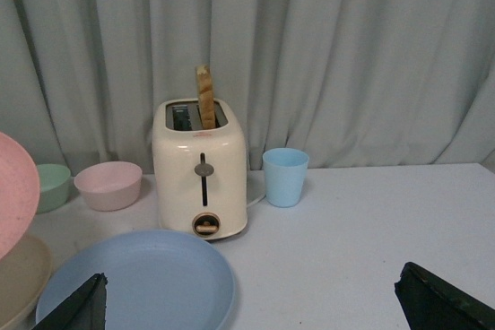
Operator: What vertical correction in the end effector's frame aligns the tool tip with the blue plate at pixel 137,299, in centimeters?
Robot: 26.1 down
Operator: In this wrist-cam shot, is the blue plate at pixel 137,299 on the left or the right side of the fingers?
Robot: left
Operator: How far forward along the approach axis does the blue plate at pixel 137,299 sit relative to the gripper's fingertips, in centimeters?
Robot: 23.9
